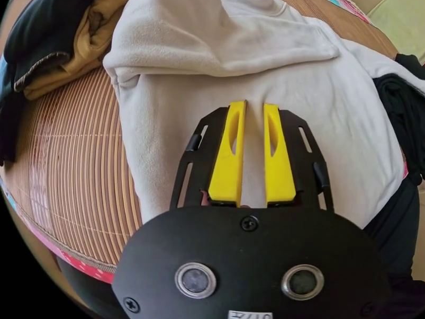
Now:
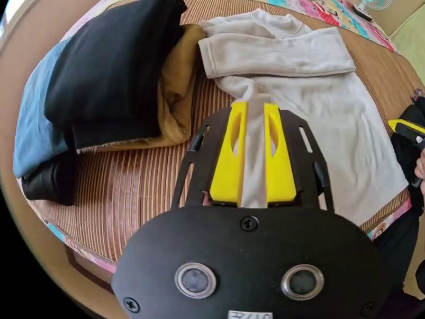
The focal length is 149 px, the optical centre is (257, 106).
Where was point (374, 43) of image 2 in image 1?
[347, 11]
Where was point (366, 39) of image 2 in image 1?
[338, 7]
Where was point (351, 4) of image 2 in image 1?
out of view
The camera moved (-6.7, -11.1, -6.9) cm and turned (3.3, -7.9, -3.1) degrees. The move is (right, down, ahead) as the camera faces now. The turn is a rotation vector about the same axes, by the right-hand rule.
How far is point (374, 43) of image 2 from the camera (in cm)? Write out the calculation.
Match in image 1: (347, 11)
Lens distortion: too large to triangulate
Estimated depth ≈ 73.2 cm
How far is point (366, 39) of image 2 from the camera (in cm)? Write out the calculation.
Match in image 1: (338, 7)
Lens distortion: too large to triangulate
Estimated depth ≈ 72.3 cm
